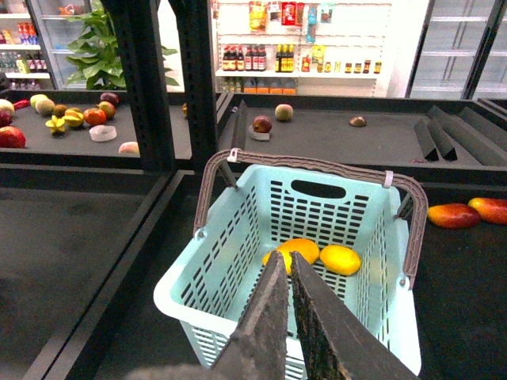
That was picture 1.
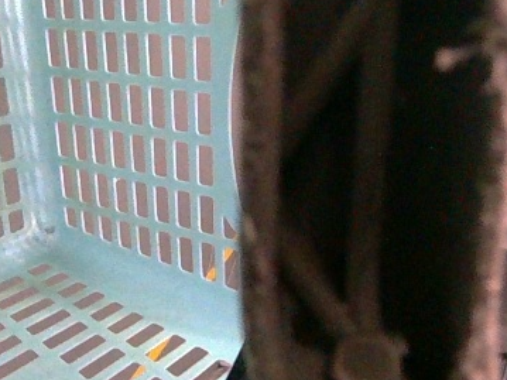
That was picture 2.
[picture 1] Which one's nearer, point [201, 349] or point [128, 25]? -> point [201, 349]
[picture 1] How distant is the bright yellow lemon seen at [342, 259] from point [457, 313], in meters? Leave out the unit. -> 0.223
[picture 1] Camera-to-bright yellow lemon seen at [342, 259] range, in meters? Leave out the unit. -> 0.619
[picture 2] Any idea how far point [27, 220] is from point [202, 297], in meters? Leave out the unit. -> 0.122
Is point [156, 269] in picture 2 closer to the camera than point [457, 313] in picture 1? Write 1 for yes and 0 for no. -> 1
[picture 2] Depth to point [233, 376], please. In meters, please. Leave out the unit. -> 0.087
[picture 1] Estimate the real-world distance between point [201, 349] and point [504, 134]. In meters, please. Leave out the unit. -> 1.360
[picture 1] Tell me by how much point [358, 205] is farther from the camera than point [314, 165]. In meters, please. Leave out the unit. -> 0.210
